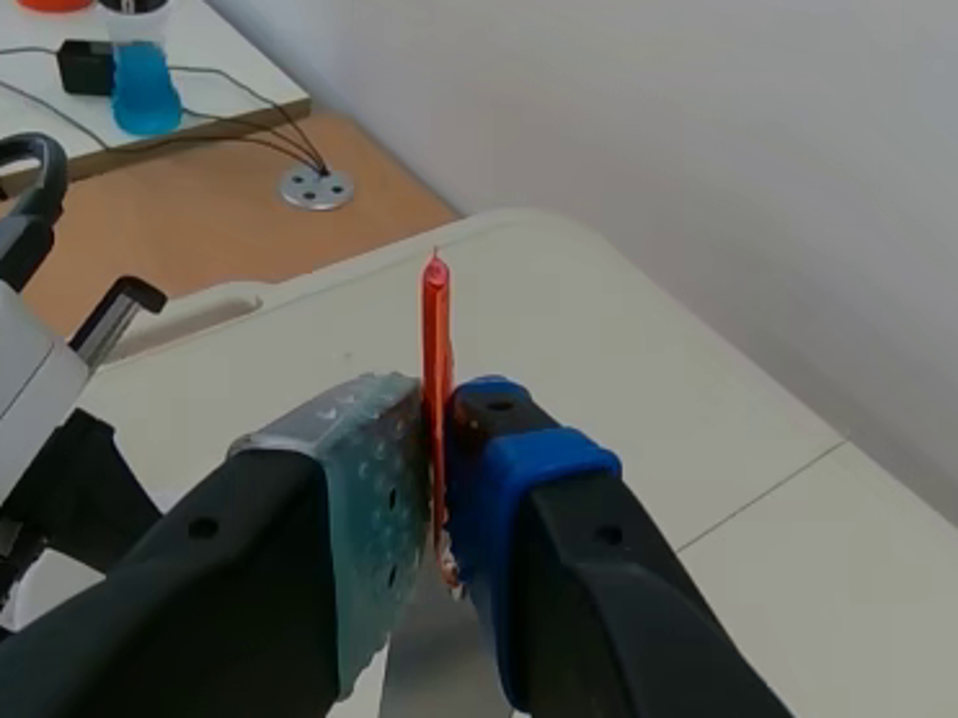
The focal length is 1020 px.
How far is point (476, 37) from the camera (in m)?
0.913
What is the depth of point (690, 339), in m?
0.619
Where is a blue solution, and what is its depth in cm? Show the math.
Position in the image: (143, 89)
Edges: (136, 44), (152, 136)
Size in pixels = sqrt((152 - 136)^2 + (136 - 44)^2) = 93 px
Actual size ≈ 9.1 cm
Depth = focal length * actual size / size in pixels = 1020 * 9.1 / 93 = 99.8 cm
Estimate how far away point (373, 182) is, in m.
1.054
